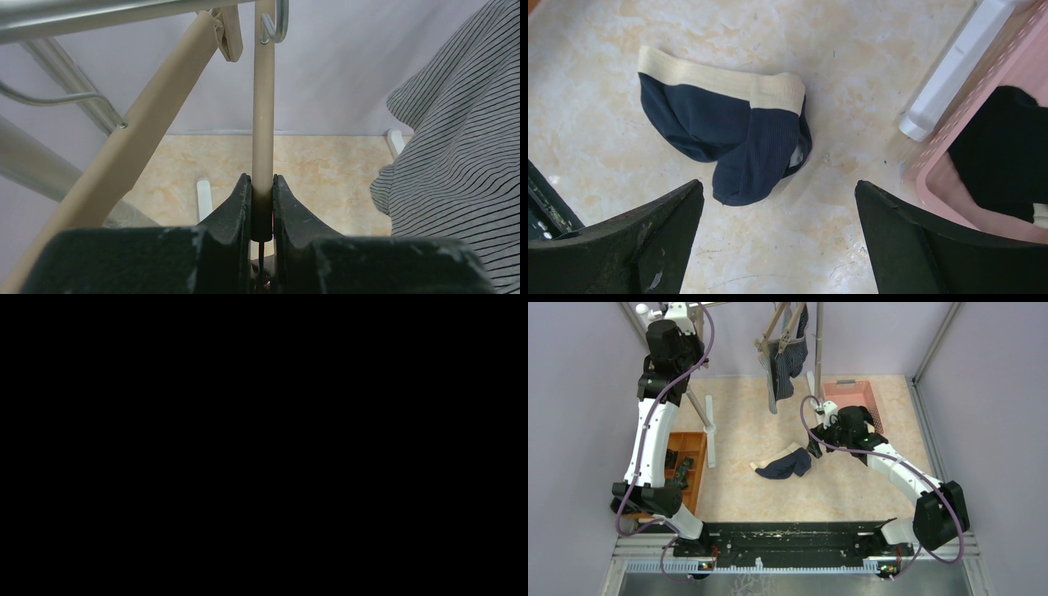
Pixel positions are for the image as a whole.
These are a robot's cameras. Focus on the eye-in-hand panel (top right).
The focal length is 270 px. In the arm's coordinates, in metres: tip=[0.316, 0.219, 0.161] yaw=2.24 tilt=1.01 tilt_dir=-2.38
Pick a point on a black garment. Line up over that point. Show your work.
Black garment: at (1005, 153)
Where the gripper would land: (802, 184)
Offset right in the image ≈ 0.173 m
Offset up in the image ≈ 0.027 m
Image right, in the arm's axes = (cos(yaw), sin(yaw)) = (cos(2.24), sin(2.24)) = (-0.620, 0.784)
Image up, in the arm's axes = (-sin(yaw), cos(yaw)) = (-0.784, -0.620)
Move = offset right × image right + offset up × image up = 0.173 × (-0.620, 0.784) + 0.027 × (-0.784, -0.620) = (-0.128, 0.119) m
Goal = tip + move = (0.316, 0.219) + (-0.128, 0.119) = (0.188, 0.338) m
Length of the move = √((-0.128)² + 0.119²) = 0.175 m
Lined up before moving (within 0.02 m)? 0.175 ≥ 0.02, so no
